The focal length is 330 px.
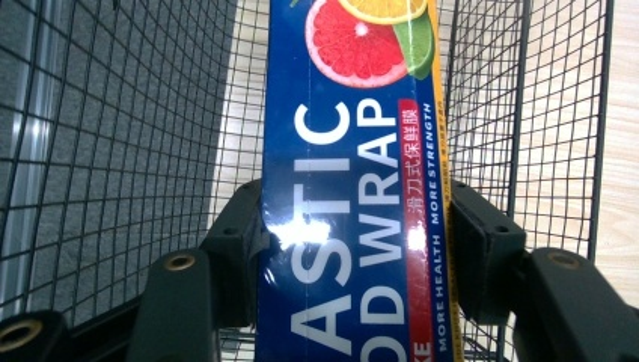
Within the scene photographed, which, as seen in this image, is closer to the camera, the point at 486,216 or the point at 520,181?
the point at 486,216

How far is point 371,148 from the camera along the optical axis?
0.08m

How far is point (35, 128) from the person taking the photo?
85.9 cm

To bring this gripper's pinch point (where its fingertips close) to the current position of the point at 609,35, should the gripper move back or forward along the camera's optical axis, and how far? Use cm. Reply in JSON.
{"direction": "forward", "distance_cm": 8.8}

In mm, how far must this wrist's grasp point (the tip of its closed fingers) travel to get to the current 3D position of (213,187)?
212

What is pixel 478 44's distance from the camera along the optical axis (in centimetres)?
31.2

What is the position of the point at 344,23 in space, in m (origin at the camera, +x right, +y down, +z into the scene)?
(0.007, -0.044, 0.090)

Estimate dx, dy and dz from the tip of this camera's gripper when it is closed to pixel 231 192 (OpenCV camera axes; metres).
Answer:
(-0.090, 0.003, 0.183)

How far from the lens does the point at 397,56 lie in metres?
0.09

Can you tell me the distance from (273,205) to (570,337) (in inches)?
2.47

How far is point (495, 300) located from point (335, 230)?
39 millimetres

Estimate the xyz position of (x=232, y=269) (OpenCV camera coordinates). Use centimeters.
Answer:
(-1.9, 1.9, 7.2)

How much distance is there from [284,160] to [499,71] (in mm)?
308

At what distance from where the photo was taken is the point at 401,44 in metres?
0.09

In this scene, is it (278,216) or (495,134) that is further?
(495,134)

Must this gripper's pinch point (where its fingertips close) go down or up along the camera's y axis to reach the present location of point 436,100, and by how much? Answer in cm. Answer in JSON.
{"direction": "up", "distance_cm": 2.9}

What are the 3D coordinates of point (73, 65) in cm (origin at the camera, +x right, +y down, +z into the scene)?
(-65.2, -30.6, 85.7)

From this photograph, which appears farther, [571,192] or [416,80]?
[571,192]

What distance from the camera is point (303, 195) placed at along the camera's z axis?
3.27 inches

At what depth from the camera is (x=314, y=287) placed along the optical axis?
79mm

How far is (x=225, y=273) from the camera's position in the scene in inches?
2.85

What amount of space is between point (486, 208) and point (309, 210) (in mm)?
44

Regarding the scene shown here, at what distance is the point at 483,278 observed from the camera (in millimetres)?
72

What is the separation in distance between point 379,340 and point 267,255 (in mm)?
33

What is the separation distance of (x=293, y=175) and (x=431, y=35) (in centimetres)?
5.5
